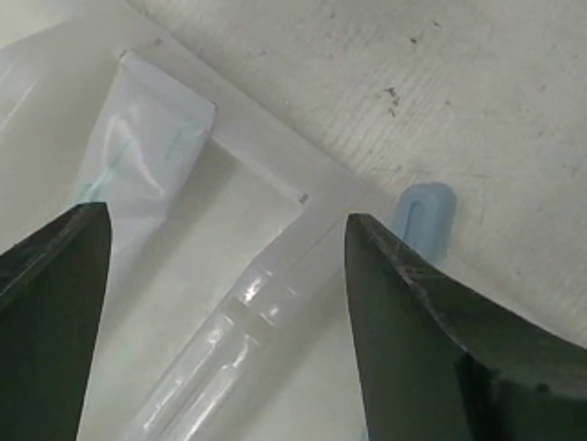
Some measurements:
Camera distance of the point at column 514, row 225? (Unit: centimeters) 29.1 cm
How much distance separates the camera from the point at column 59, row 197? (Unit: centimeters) 33.2 cm
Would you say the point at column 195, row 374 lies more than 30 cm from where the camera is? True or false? false
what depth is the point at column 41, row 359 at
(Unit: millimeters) 107 mm
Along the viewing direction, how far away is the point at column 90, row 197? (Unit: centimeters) 28.0 cm
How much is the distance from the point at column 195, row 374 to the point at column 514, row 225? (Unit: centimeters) 13.9 cm
